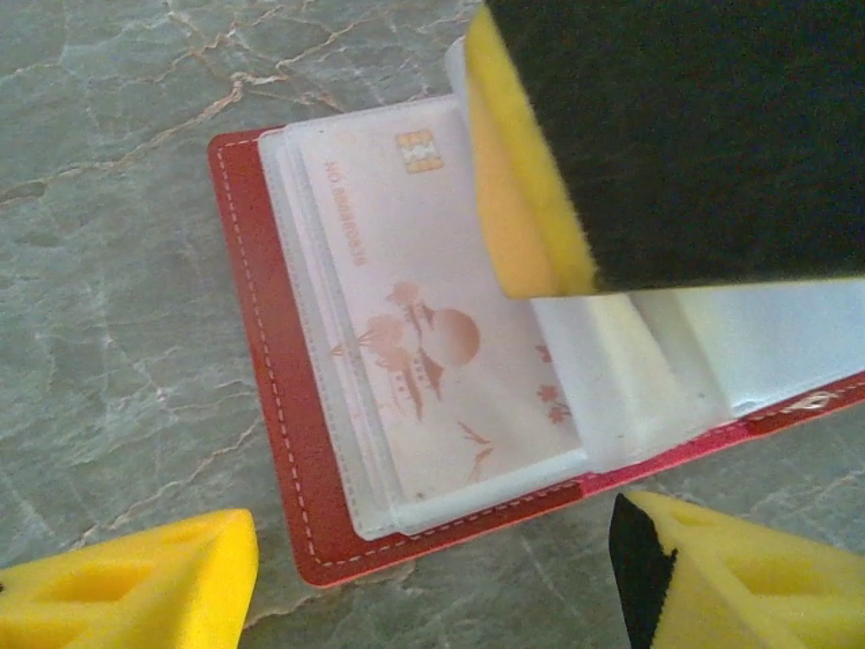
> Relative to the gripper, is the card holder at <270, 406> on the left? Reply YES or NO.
YES
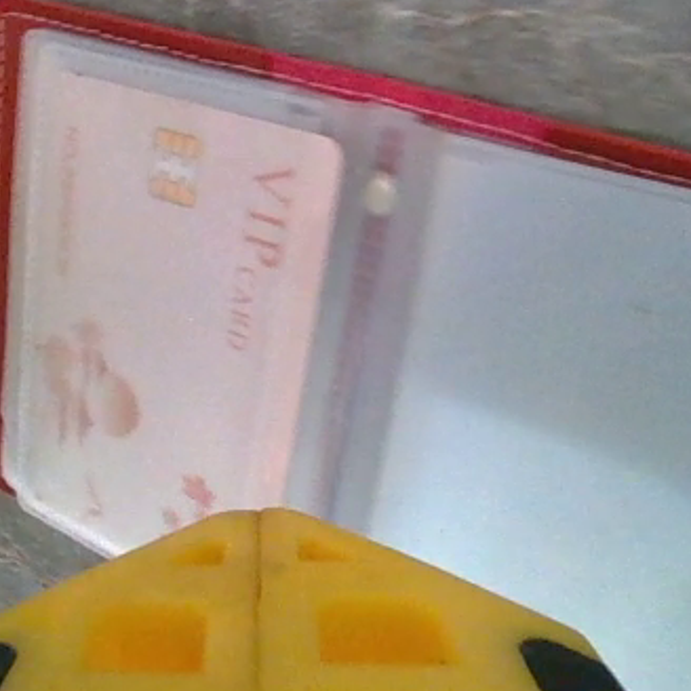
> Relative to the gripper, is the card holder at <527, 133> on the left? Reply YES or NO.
NO
